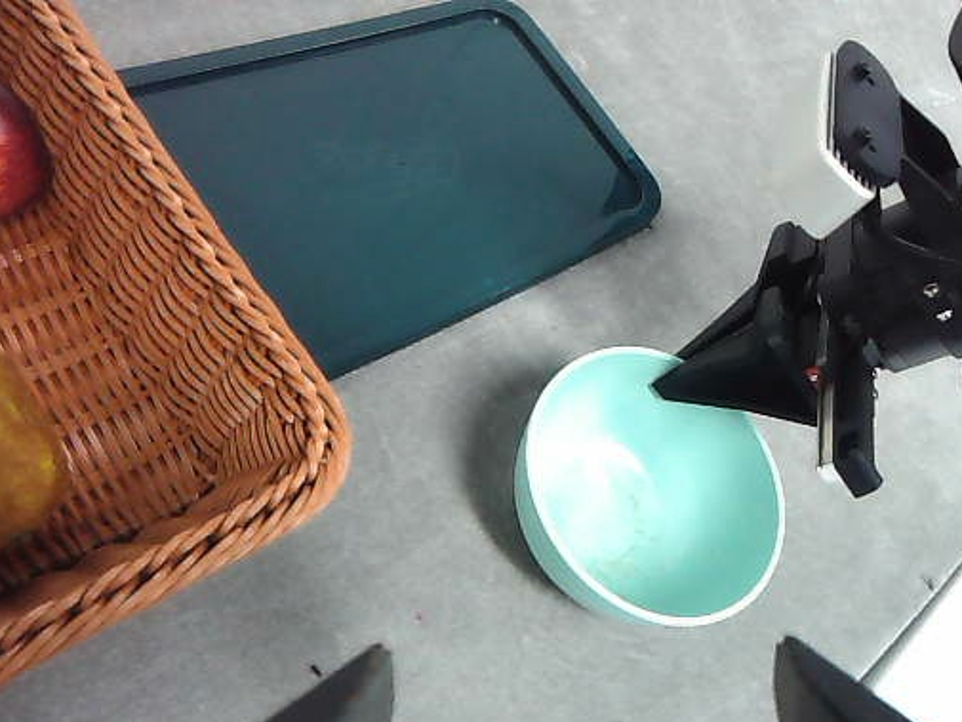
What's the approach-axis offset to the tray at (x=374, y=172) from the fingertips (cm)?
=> 33 cm
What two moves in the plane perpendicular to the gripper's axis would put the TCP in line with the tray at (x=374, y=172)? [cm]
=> Left 10 cm / up 5 cm
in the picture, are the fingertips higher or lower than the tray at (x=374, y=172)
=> Lower
